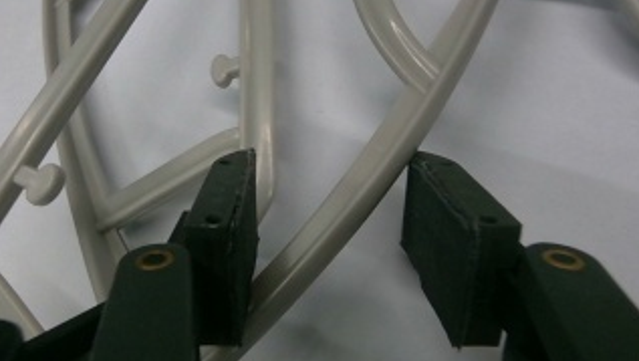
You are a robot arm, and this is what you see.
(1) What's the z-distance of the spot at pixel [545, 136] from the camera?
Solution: Roughly 11.7 cm.
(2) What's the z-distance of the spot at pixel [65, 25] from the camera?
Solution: Roughly 16.5 cm.
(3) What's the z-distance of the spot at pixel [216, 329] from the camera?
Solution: Roughly 7.1 cm.
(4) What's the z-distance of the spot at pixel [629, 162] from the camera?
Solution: Roughly 11.1 cm.
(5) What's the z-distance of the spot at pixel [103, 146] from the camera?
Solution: Roughly 14.8 cm.
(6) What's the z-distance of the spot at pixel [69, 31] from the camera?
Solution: Roughly 16.5 cm.
